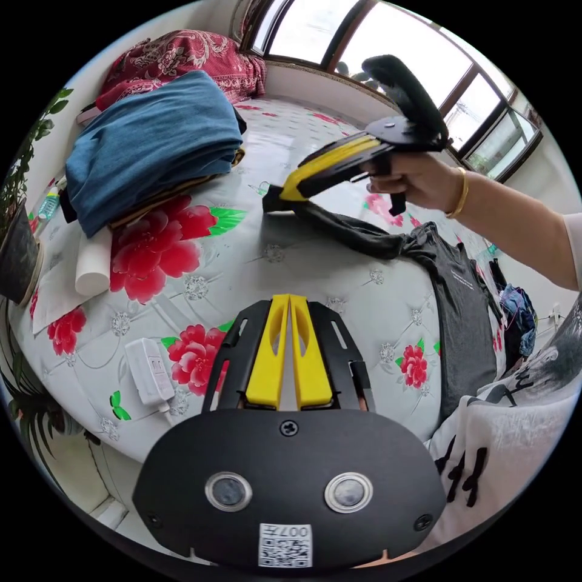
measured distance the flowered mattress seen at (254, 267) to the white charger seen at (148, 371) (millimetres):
204
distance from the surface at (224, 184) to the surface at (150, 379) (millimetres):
378
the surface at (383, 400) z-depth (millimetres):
231
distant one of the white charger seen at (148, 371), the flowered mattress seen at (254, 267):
flowered mattress
